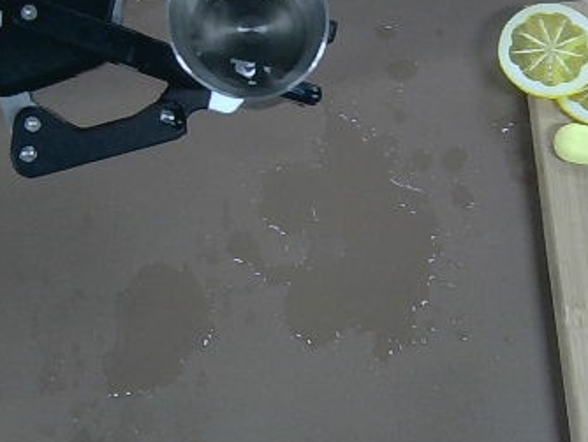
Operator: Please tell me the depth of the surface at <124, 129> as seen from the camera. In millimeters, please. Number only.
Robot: 289
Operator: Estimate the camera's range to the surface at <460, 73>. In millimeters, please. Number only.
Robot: 486
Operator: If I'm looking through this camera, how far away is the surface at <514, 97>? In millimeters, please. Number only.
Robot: 481
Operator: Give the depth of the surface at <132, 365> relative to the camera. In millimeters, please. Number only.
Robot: 473
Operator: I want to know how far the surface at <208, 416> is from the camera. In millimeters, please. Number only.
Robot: 465
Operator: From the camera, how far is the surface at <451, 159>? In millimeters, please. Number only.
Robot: 478
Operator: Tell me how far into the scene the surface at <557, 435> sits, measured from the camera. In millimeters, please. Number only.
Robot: 448
